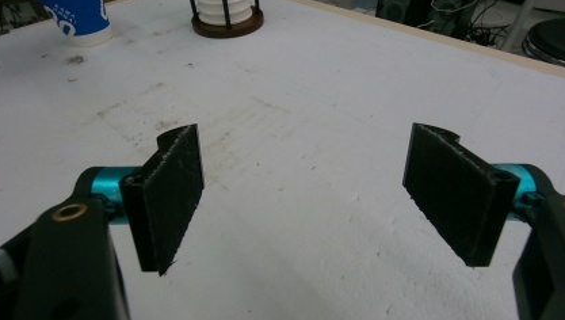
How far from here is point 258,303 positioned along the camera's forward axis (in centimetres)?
16.4

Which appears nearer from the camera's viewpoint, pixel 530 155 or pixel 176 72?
pixel 530 155

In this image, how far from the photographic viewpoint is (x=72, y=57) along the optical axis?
1.255 ft

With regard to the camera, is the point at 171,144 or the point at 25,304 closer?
the point at 25,304

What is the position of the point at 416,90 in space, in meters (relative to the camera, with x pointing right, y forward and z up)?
(0.139, 0.305, 0.072)

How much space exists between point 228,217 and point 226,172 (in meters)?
0.042

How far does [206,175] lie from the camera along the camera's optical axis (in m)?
0.232

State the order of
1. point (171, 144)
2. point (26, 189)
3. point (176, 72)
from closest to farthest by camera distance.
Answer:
point (171, 144), point (26, 189), point (176, 72)

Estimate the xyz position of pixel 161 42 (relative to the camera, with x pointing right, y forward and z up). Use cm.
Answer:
(-16.7, 40.4, 16.3)

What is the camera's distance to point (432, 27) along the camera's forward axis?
58.40 inches

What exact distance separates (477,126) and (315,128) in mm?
145

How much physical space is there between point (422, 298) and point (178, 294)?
0.452ft

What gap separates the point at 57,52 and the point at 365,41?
0.415 m

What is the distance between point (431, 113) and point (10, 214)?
1.163ft

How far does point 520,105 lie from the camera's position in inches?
11.09

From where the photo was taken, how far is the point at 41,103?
1.017ft

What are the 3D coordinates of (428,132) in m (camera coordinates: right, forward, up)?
(0.048, 0.097, 0.009)

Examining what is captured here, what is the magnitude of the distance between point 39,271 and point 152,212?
0.082 feet

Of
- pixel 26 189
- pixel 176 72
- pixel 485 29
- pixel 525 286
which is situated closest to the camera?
pixel 525 286

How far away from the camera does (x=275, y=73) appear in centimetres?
33.5

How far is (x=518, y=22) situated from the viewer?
1381mm

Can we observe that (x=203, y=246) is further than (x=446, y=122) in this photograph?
No

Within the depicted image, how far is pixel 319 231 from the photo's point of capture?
195 mm
